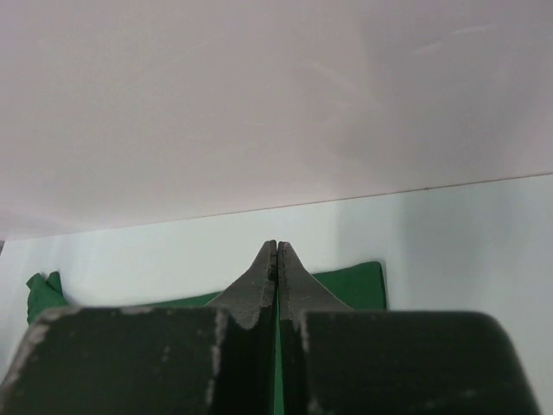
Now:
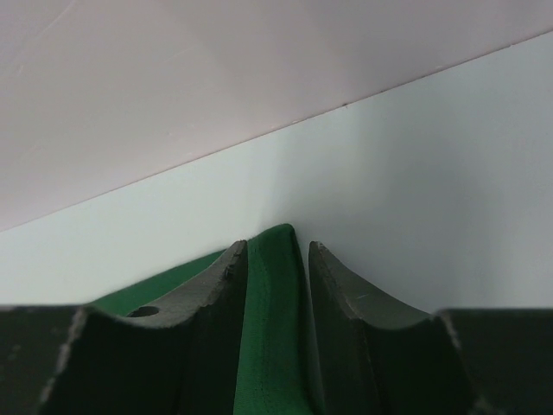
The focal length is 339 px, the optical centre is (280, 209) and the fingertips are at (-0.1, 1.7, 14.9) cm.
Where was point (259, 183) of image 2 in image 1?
[351, 230]
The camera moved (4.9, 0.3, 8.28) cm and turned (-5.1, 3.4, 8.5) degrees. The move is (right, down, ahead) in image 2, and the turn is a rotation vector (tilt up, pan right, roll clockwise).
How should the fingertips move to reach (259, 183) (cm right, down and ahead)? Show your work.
Same point in image 1: (351, 230)
Lens distortion: small
Corrected for the turn = (351, 230) rotated by (5.1, -3.4, -8.5) degrees = (330, 191)
Shift in x = 330 - 259 = 71 px
Pixels from centre = 330 - 280 = 50 px
Depth = (focal length * move right - pixels from centre * move ahead) / shift = (339 * 4.9 - 50 * 8.28) / 71 = (1661.1 - 414) / 71 = 1247.1 / 71 = 17.6 cm
Right of the camera = (x - centre x) * depth / focal length = (259 - 280) * 17.6 / 339 = -1.1 cm
Down from the camera = (y - centre y) * depth / focal length = (183 - 209) * 17.6 / 339 = -1.3 cm
Offset = (right, down, depth) - fingertips = (-1.1, -1.3, 17.6) - (-0.1, 1.7, 14.9) = (-1.0, -3.0, 2.7) cm
Would the fingertips close on that exact spot? no
